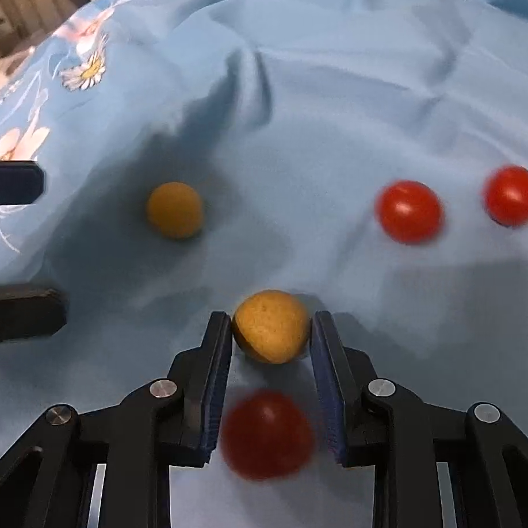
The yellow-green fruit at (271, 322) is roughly 0.025 m across.
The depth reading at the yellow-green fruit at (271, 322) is 0.110 m.
